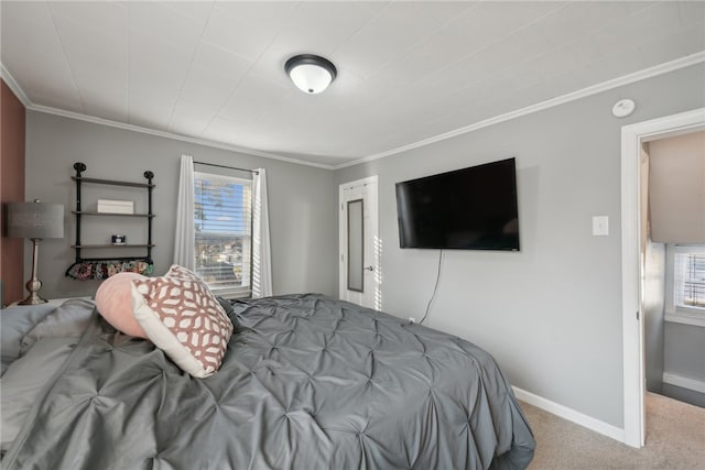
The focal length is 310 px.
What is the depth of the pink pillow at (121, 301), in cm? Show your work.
Edges: (126, 272), (126, 334)
Actual span: about 27.1 cm
Span in pixels = 334 - 272 = 62 px
Depth = focal length * actual span / span in pixels = 310 * 27.1 / 62 = 135.5 cm
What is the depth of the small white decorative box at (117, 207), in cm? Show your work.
Edges: (96, 206), (134, 207)
Actual span: about 36.1 cm
Span in pixels = sqrt((134 - 96)^2 + (207 - 206)^2) = 38 px
Depth = focal length * actual span / span in pixels = 310 * 36.1 / 38 = 294.5 cm
